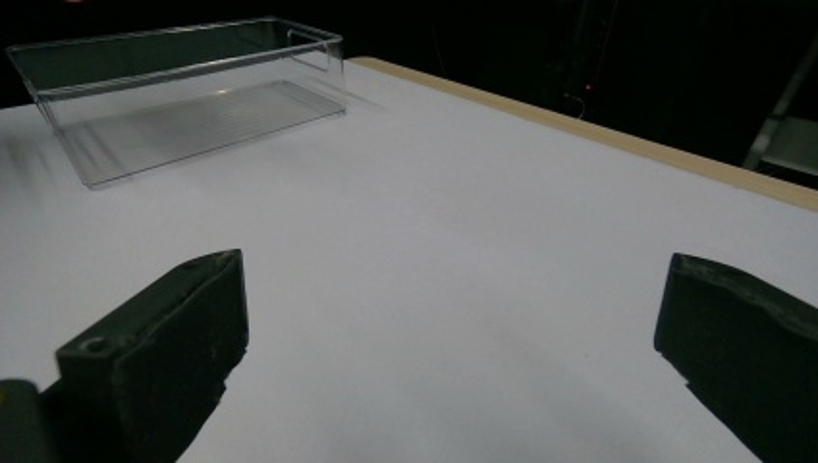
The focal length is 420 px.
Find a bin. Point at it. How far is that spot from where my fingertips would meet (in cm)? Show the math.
Where the fingertips would meet: at (441, 255), depth ≈ 11.2 cm
Bin: at (193, 91), depth ≈ 34.7 cm
Ahead = object depth - fingertip depth = 34.7 - 11.2 = 23.5 cm
Right of the fingertips ≈ -18.7 cm
Down from the fingertips ≈ -12.3 cm
Total distance = √(ahead² + right² + down²) = √(23.5² + (-18.7)² + (-12.3)²) = 32.5 cm
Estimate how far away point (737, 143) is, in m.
1.33
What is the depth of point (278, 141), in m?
0.41
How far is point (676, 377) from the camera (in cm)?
19.8
